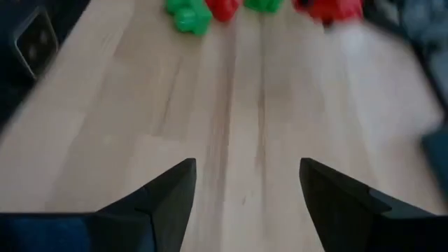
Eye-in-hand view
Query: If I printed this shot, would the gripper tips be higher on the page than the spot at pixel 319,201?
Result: Yes.
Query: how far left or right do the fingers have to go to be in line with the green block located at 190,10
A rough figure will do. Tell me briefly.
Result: Should be 6 cm to the left.
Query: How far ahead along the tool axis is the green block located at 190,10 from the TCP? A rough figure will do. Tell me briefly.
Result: Roughly 22 cm ahead of the tips.
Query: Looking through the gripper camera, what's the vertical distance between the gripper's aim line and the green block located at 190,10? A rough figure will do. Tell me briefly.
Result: A correction of 9 cm up.
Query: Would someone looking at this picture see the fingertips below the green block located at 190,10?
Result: Yes.
